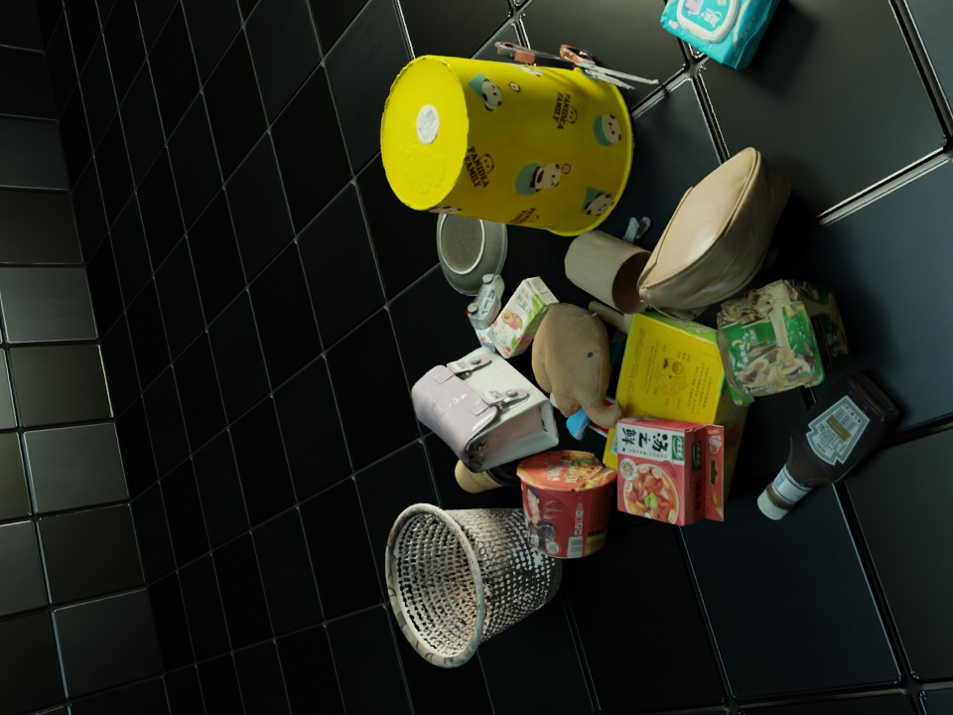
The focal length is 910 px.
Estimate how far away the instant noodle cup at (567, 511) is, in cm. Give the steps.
Edge pixels: (566, 450), (566, 559)
Real span ≈ 14.8 cm
Span in pixels = 559 - 450 = 109 px
Depth = focal length × real span / span in pixels = 910 × 14.8 / 109 = 123.6 cm
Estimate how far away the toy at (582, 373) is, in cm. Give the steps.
Edge pixels: (572, 304), (593, 423)
Real span ≈ 15.7 cm
Span in pixels = √((593 - 572)² + (423 - 304)²) = 121 px
Depth = focal length × real span / span in pixels = 910 × 15.7 / 121 = 118.1 cm
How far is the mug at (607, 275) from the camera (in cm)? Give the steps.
Edge pixels: (565, 259), (645, 305)
Real span ≈ 12.1 cm
Span in pixels = √((645 - 565)² + (305 - 259)²) = 92 px
Depth = focal length × real span / span in pixels = 910 × 12.1 / 92 = 119.7 cm
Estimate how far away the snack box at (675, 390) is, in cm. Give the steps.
Edge pixels: (635, 314), (725, 493)
Real span ≈ 24.5 cm
Span in pixels = √((725 - 635)² + (493 - 314)²) = 200 px
Depth = focal length × real span / span in pixels = 910 × 24.5 / 200 = 111.5 cm
